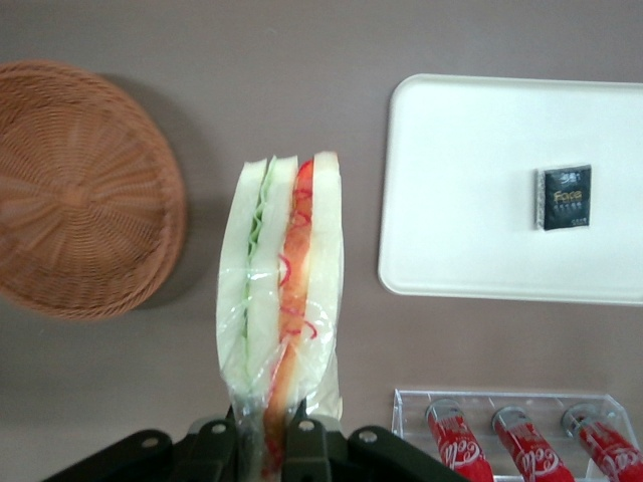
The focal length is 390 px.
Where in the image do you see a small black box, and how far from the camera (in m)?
(563,197), 0.465 m

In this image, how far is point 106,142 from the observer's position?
1.516 feet

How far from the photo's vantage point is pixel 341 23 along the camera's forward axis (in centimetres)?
44.4

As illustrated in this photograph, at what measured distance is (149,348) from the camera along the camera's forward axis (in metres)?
0.55

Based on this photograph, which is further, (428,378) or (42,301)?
(428,378)

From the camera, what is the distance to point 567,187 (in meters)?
0.46

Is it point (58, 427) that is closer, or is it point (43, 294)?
point (43, 294)

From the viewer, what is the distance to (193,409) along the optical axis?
1.872 ft

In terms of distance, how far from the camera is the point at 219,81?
1.511ft

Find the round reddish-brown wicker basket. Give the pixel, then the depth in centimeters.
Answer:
(75, 192), 47.7 centimeters

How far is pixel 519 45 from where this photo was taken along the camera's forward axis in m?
0.45

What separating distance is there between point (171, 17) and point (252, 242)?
1.388 ft

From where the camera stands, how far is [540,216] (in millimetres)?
482

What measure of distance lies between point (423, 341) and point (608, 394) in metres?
0.28

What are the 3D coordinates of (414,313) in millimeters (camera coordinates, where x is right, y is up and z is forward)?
(123, -92, 530)

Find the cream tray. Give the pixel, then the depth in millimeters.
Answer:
[472, 201], 488 millimeters

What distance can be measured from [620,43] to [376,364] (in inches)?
19.19

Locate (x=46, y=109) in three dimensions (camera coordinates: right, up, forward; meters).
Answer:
(-0.325, 0.159, 0.453)

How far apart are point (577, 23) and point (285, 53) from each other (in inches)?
13.05

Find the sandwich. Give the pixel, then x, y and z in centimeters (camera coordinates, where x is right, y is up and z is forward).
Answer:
(282, 291), at (-1.5, -1.6, 13.8)

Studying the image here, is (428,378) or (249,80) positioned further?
(428,378)
